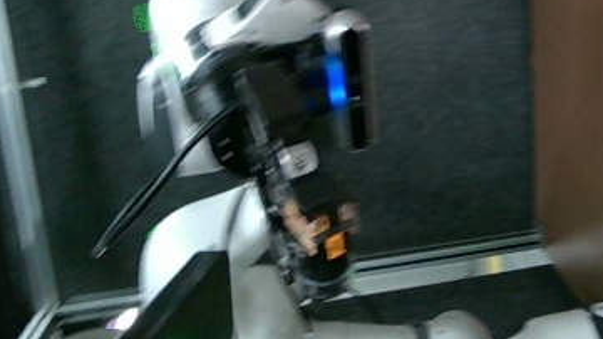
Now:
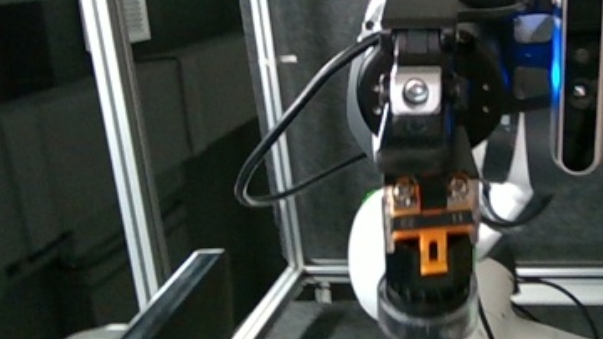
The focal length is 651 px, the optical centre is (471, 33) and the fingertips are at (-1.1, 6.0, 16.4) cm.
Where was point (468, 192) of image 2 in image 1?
[348, 210]
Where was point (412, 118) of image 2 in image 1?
[301, 177]
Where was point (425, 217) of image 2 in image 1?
[331, 230]
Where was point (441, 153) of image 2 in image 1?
[327, 192]
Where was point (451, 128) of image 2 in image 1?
[324, 176]
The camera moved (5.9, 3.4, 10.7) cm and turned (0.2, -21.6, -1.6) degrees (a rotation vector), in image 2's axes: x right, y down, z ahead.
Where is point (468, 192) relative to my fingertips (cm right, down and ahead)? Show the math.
In image 1: (348, 210)
Lens distortion: small
With the camera's turn undone = (348, 210) rotated by (-0.2, 21.6, 1.6) degrees = (591, 212)
Parallax in x = 591 − 468 = 123 px
Pixels from centre = 591 − 471 = 120 px
Depth = (focal length × move right − pixels from centre × move ahead) ÷ parallax = (651 × 5.9 − 120 × 10.7) ÷ 123 = (3840.9 − 1284) ÷ 123 = 2556.9 ÷ 123 = 20.8 cm
Right of the camera = (x − centre x) × depth ÷ focal length = (468 − 471) × 20.8 ÷ 651 = -0.1 cm
Down from the camera = (y − centre y) × depth ÷ focal length = (192 − 33) × 20.8 ÷ 651 = 5.1 cm
Offset = (right, down, depth) − fingertips = (-0.1, 5.1, 20.8) − (-1.1, 6.0, 16.4) = (1.0, -0.9, 4.4) cm
Between the fingers? no
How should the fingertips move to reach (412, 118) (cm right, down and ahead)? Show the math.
In image 1: (301, 177)
Lens distortion: small
With the camera's turn undone = (301, 177) rotated by (-0.2, 21.6, 1.6) degrees = (547, 174)
Parallax in x = 547 − 412 = 135 px
Pixels from centre = 547 − 471 = 76 px
Depth = (focal length × move right − pixels from centre × move ahead) ÷ parallax = (651 × 5.9 − 76 × 10.7) ÷ 135 = (3840.9 − 813.2) ÷ 135 = 3027.7 ÷ 135 = 22.4 cm
Right of the camera = (x − centre x) × depth ÷ focal length = (412 − 471) × 22.4 ÷ 651 = -2.0 cm
Down from the camera = (y − centre y) × depth ÷ focal length = (118 − 33) × 22.4 ÷ 651 = 2.9 cm
Offset = (right, down, depth) − fingertips = (-2.0, 2.9, 22.4) − (-1.1, 6.0, 16.4) = (-0.9, -3.1, 6.0) cm
Between the fingers? no
